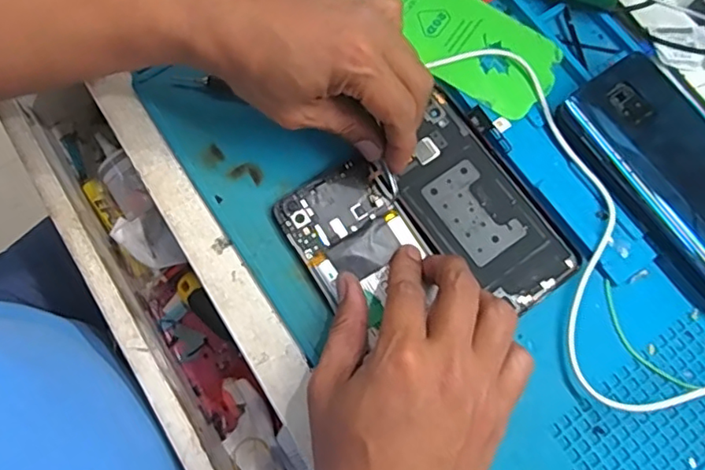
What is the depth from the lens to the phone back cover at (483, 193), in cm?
38.4
